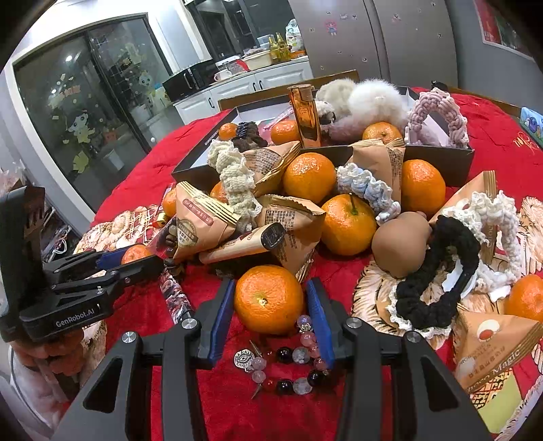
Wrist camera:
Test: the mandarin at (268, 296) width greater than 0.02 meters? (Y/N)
Y
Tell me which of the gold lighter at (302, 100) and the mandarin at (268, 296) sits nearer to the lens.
The mandarin
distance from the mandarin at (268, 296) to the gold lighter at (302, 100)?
About 6.0 inches
